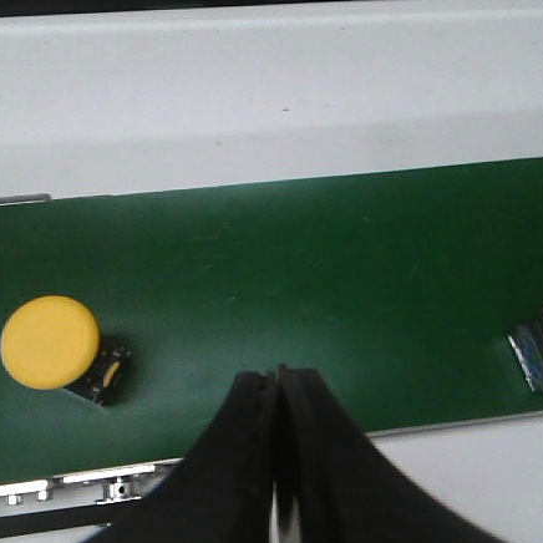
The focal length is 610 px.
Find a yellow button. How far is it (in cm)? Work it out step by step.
Pixel: (50, 336)
Endpoints: (0, 342), (99, 342)
Span in the image = 99 - 0 = 99 px
Actual span ≈ 4.1 cm
Distance = focal length * actual span / span in the image = 610 * 4.1 / 99 = 25.3 cm
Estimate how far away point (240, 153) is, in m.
0.434
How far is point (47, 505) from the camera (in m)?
0.310
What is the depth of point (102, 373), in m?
0.294
